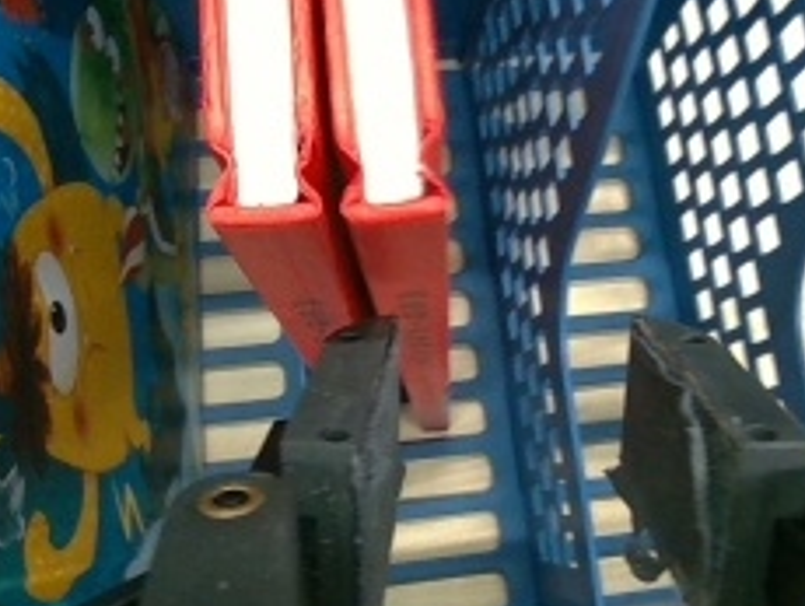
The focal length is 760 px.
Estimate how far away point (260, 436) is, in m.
0.312
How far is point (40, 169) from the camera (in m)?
0.187
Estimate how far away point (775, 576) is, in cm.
7.7
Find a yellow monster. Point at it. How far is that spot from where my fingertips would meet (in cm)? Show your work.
Where the fingertips would meet: at (519, 387), depth ≈ 11.2 cm
Yellow monster: at (57, 369), depth ≈ 18.9 cm
Forward = object depth - fingertip depth = 18.9 - 11.2 = 7.7 cm
Right of the fingertips ≈ -10.8 cm
Down from the fingertips ≈ 0.0 cm
Total distance = sqrt(forward^2 + right^2 + down^2) = sqrt(7.7^2 + (-10.8)^2 + 0.0^2) = 13.3 cm
